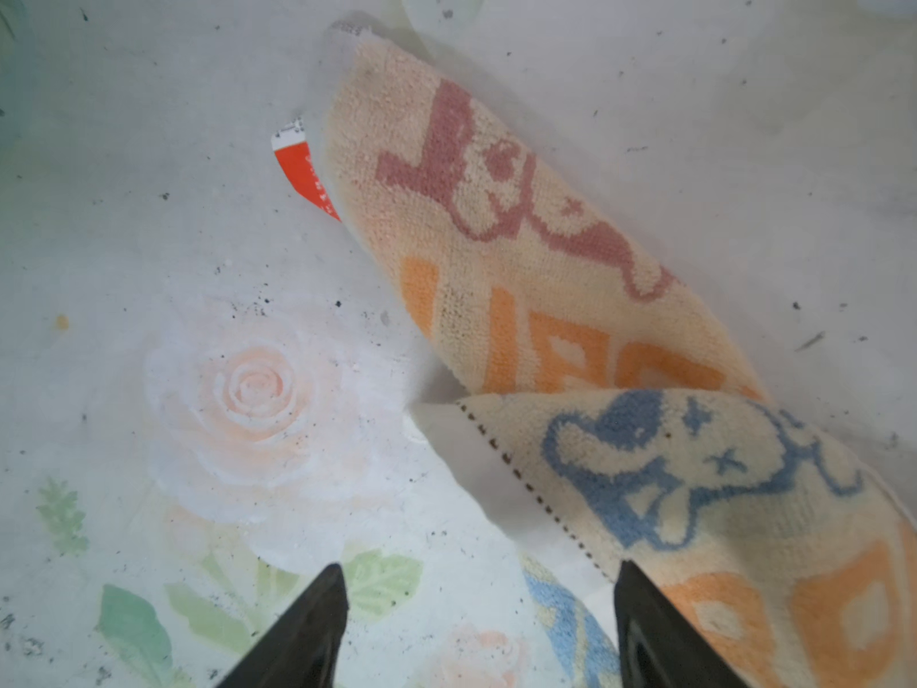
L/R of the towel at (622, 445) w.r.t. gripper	Right
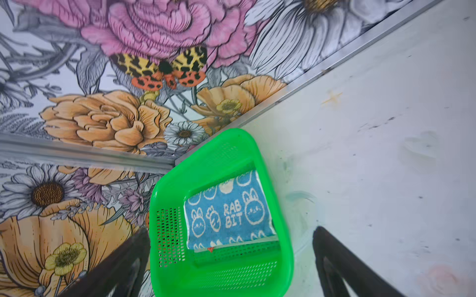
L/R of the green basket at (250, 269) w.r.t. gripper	Right
